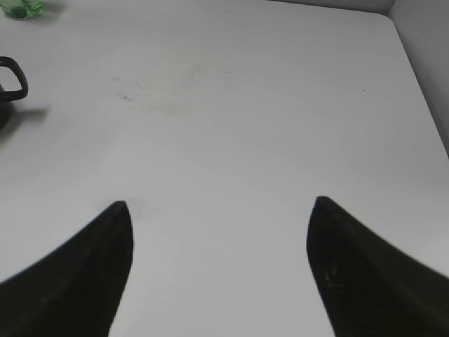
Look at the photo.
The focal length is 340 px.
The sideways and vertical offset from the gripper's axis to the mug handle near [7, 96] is 9.1in to the left and 1.0in down.
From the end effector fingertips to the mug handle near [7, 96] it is 14.3in.
